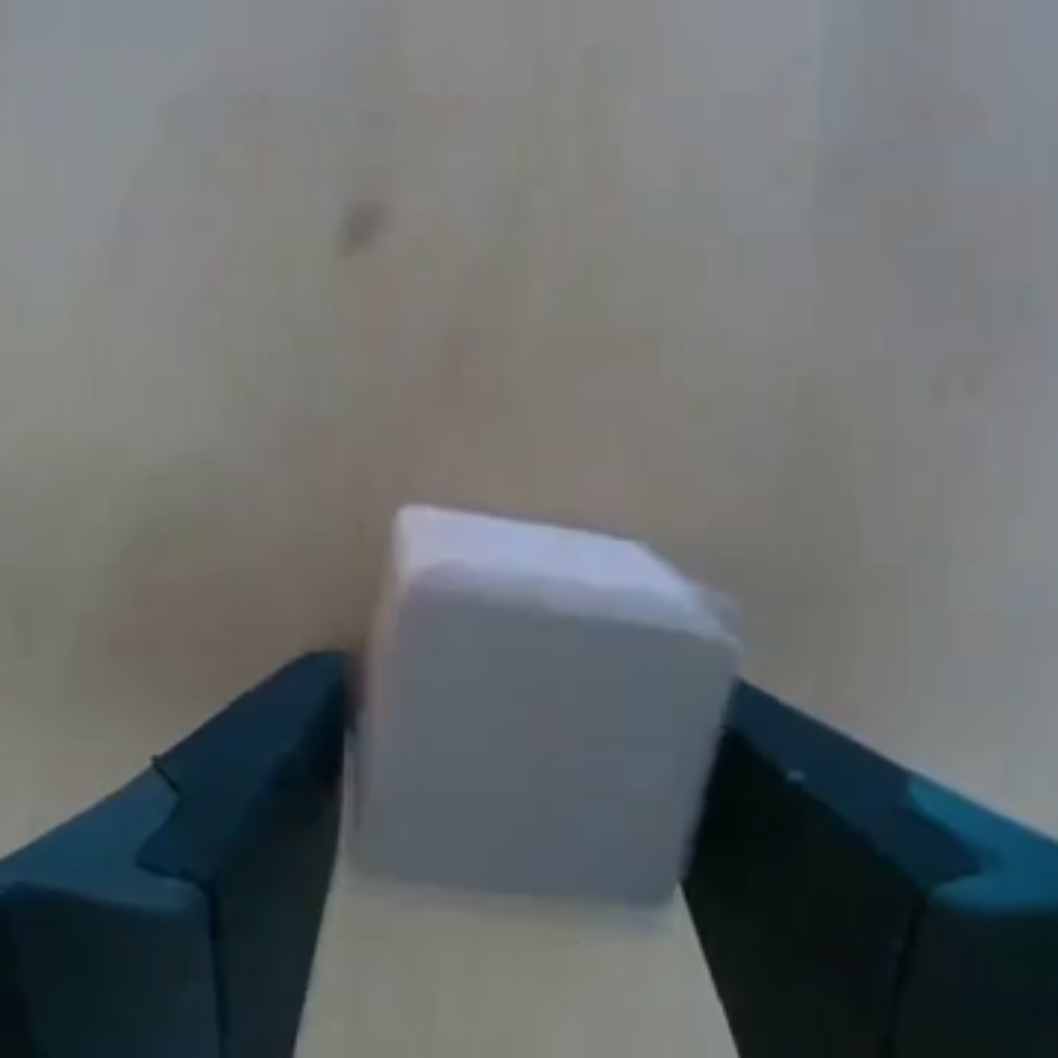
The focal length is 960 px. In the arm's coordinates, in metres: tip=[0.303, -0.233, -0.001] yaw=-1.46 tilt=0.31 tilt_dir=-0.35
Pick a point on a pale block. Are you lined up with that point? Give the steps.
Pale block: pixel (536, 706)
Going straight down, the gripper lands at: (487, 705)
Offset right in the picture ≈ 0.000 m
Offset up in the picture ≈ 0.005 m
Picture right, in the arm's axes = (cos(yaw), sin(yaw)) = (cos(-1.46), sin(-1.46)) = (0.111, -0.994)
Picture up, in the arm's axes = (-sin(yaw), cos(yaw)) = (0.994, 0.111)
Move = offset right × picture right + offset up × picture up = 0.000 × (0.111, -0.994) + 0.005 × (0.994, 0.111) = (0.005, 0.001) m
New position = tip + move = (0.303, -0.233) + (0.005, 0.001) = (0.308, -0.232) m
Distance to move = √(0.005² + 0.001²) = 0.005 m
Lined up (within 0.02 m)? 0.005 < 0.02, so yes
